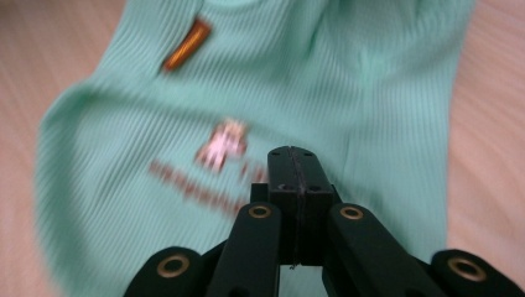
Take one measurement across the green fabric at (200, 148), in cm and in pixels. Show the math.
Actual span ≈ 21.0 cm
Edges: (39, 148), (446, 148)
Apparent span = 446 − 39 = 407 px
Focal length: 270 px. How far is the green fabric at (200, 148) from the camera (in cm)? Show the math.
Distance from the camera = focal length × actual span / apparent span = 270 × 21.0 / 407 = 13.9 cm
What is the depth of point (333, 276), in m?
0.064
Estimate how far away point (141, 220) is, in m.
0.124
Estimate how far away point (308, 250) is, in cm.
7.2
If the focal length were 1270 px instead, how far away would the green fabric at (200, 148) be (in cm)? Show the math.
Distance from the camera = focal length × actual span / apparent span = 1270 × 21.0 / 407 = 65.5 cm
